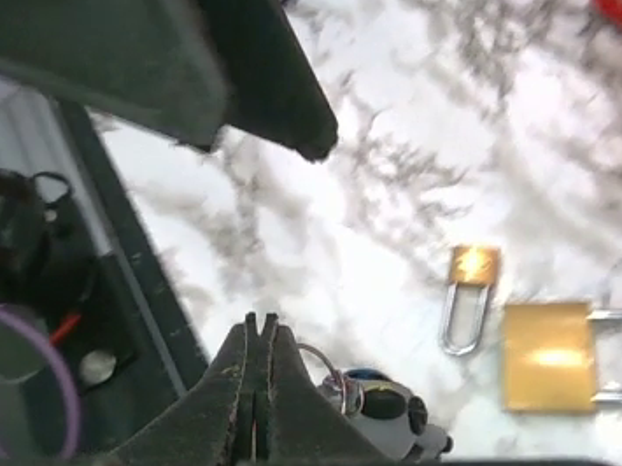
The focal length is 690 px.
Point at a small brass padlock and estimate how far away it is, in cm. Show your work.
Location: (551, 375)
Endpoints: (596, 310), (596, 405)
Size in pixels = 405 - 310 = 95 px
Physical size ~ 5.8 cm
Depth = focal length * physical size / size in pixels = 690 * 5.8 / 95 = 42.1 cm
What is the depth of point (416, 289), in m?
0.47
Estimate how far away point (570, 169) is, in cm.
45.9
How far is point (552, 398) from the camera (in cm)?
39.0
